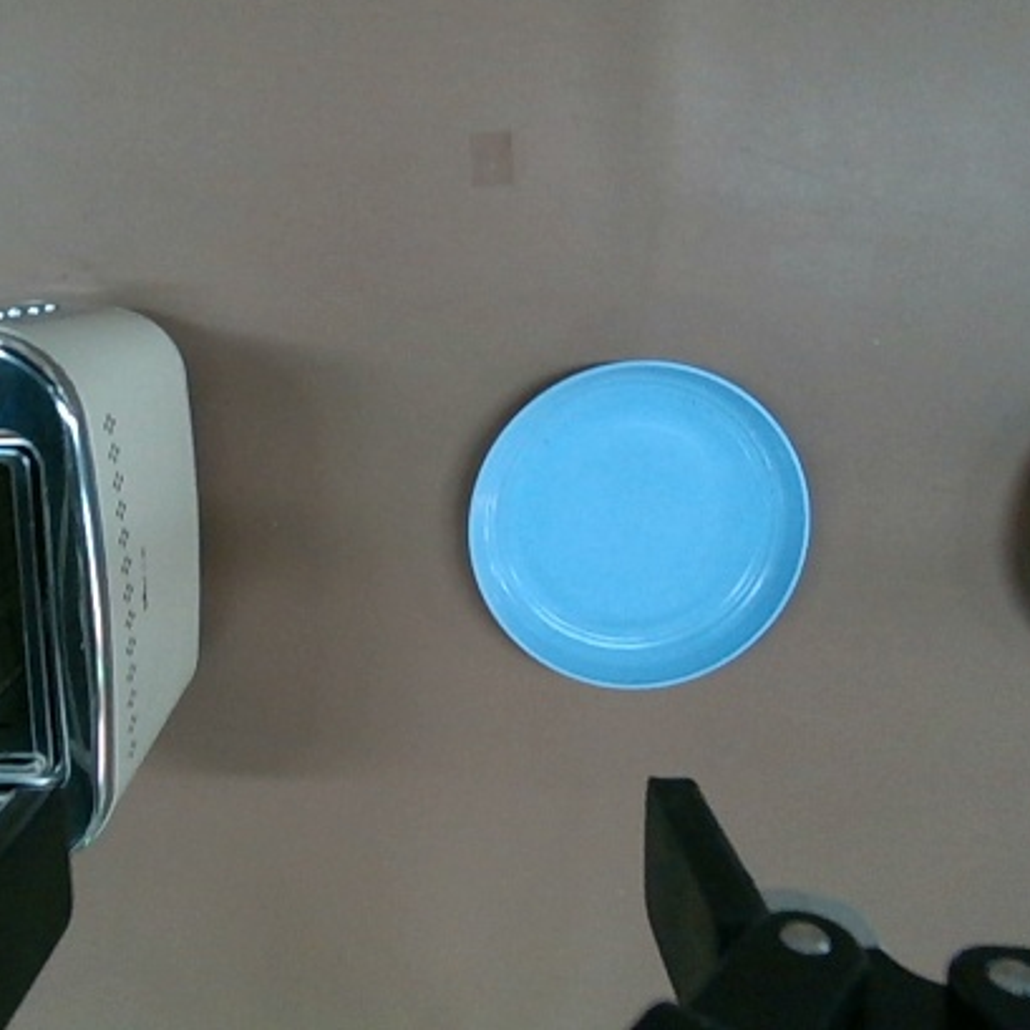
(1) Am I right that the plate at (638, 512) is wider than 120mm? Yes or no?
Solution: yes
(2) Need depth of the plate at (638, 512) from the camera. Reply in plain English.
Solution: The depth of the plate at (638, 512) is 583mm.
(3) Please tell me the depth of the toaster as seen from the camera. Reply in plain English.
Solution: In this image, the depth of the toaster is roughly 399mm.
